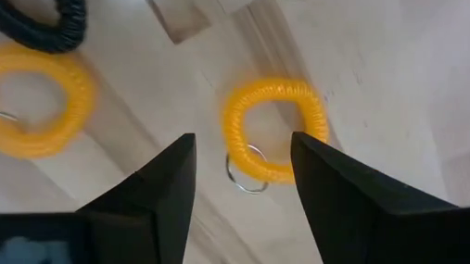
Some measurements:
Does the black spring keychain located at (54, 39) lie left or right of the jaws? Left
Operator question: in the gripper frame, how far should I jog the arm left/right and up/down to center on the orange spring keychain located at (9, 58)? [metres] 0.093 m left, 0.029 m up
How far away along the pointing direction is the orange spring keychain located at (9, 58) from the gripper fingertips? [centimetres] 1.8 cm
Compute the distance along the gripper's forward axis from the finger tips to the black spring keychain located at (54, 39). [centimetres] 1.4 cm
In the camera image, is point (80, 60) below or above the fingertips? Above
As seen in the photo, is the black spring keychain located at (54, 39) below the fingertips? No
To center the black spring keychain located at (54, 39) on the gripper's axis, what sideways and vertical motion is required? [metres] 0.071 m left, 0.037 m up
